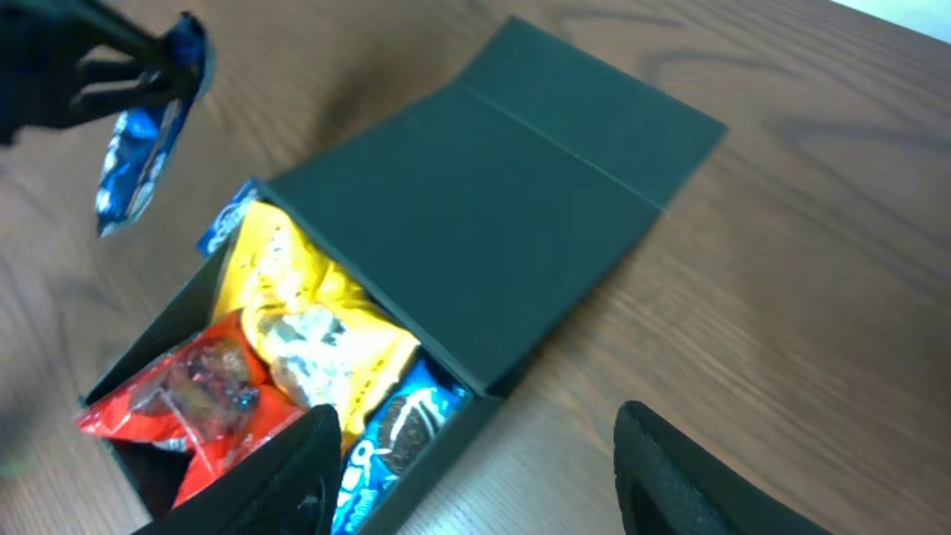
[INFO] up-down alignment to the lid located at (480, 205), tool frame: down 0.03 m
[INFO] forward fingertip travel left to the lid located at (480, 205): 0.24 m
